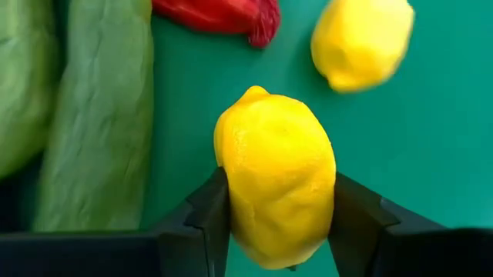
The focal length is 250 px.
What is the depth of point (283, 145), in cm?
8.1
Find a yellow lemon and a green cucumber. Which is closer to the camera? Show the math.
Yellow lemon: at (274, 154), depth ≈ 8.0 cm
Green cucumber: at (95, 170), depth ≈ 10.4 cm
Depths: 8.0 < 10.4
Closer: yellow lemon
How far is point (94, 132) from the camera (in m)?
0.10
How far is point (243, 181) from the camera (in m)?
0.08
